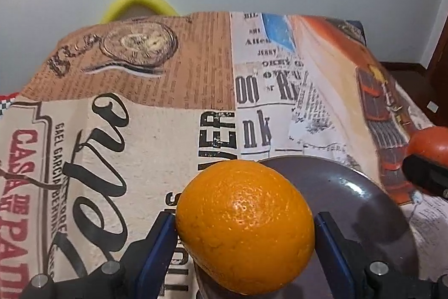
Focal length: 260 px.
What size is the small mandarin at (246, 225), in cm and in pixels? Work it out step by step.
Actual size ≈ 5.2 cm
Edge pixels: (203, 269), (290, 182)
Size in pixels = sqrt((290 - 203)^2 + (269 - 182)^2) = 123 px
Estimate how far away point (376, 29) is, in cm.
145.2
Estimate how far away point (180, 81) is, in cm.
34.2
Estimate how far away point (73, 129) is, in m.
0.257
